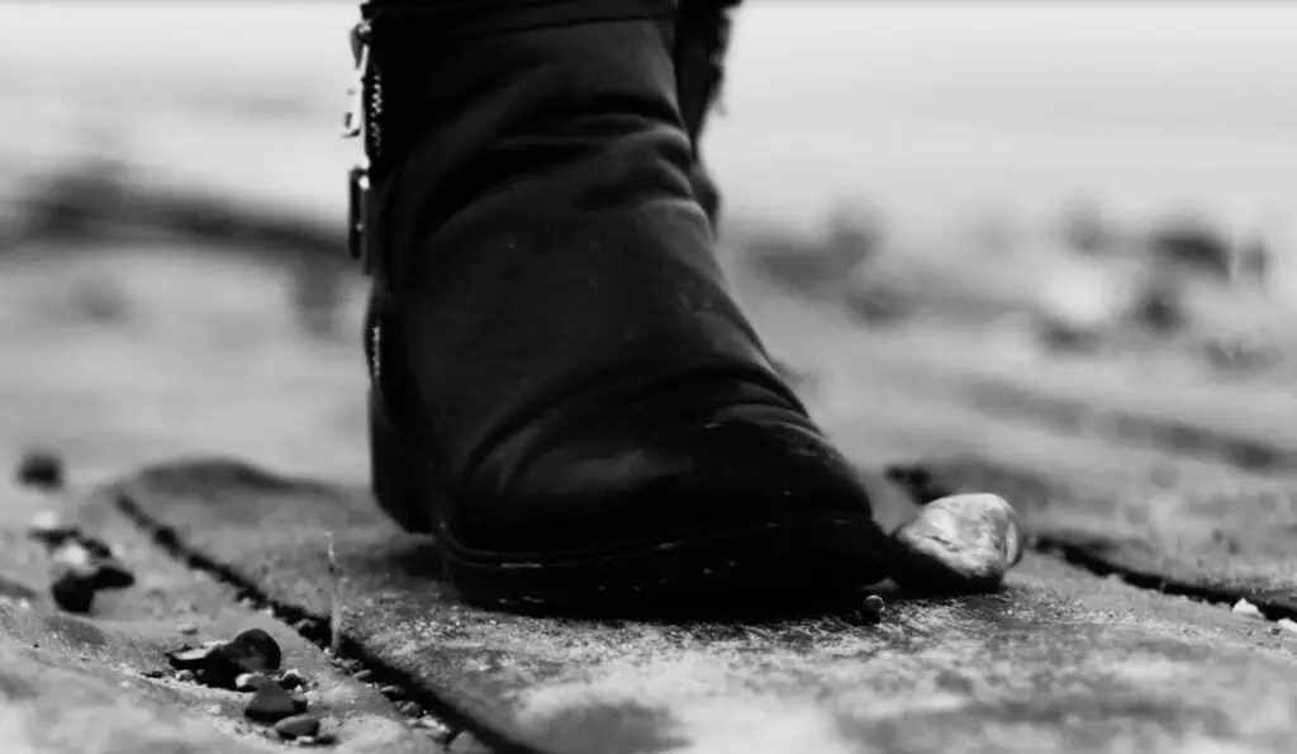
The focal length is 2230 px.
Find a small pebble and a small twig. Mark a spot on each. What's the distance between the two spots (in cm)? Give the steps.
Small pebble: at (959, 545), depth ≈ 84.9 cm
Small twig: at (335, 598), depth ≈ 82.7 cm
Gap in the image plane ≈ 23.5 cm
Depth gap = 84.9 − 82.7 = 2.2 cm
Total distance = √(gap in the image plane² + depth gap²) = √(23.5² + 2.2²) = 23.6 cm
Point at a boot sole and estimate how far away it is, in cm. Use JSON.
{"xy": [654, 560], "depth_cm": 79.5}
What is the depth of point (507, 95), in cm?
88.4
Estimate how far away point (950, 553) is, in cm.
84.4
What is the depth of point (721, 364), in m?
0.834
